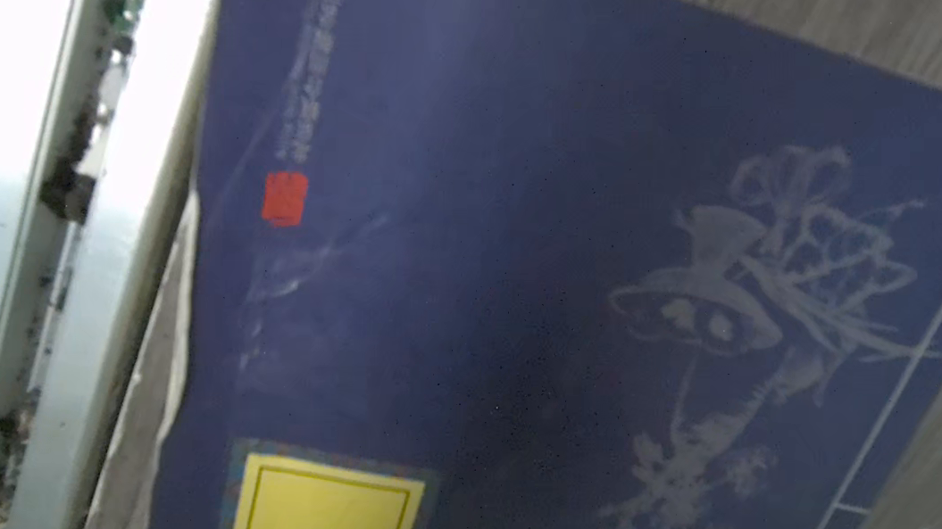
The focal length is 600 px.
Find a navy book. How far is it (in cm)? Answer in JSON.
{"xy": [604, 253], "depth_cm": 9.1}
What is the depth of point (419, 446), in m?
0.098
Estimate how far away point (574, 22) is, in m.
0.082
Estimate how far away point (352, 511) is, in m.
0.102
